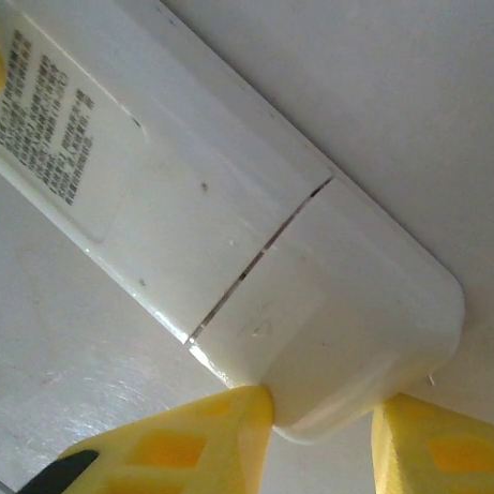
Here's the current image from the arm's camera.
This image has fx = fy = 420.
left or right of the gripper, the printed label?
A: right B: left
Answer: B
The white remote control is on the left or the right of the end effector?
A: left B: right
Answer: A
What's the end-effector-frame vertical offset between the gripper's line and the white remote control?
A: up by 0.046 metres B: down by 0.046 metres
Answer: A
